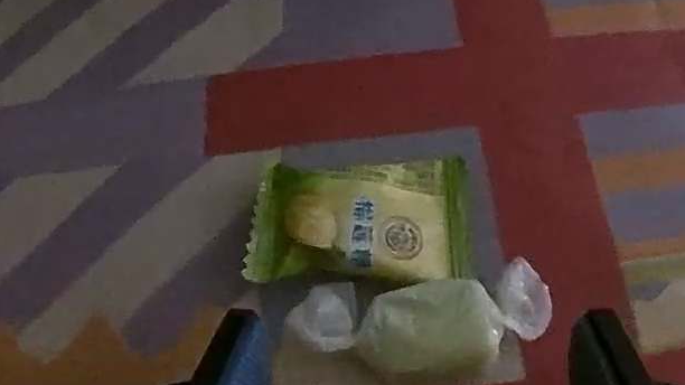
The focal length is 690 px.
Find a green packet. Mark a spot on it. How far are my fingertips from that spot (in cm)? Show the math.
Where the fingertips would meet: pixel (425, 328), depth ≈ 12.9 cm
Green packet: pixel (394, 224), depth ≈ 14.3 cm
Forward = object depth - fingertip depth = 14.3 - 12.9 = 1.4 cm
Right of the fingertips ≈ -0.6 cm
Down from the fingertips ≈ -1.9 cm
Straight-line distance = sqrt(forward^2 + right^2 + down^2) = sqrt(1.4^2 + (-0.6)^2 + (-1.9)^2) = 2.4 cm
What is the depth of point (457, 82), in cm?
17.6
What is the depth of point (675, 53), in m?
0.181
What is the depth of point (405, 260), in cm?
14.0
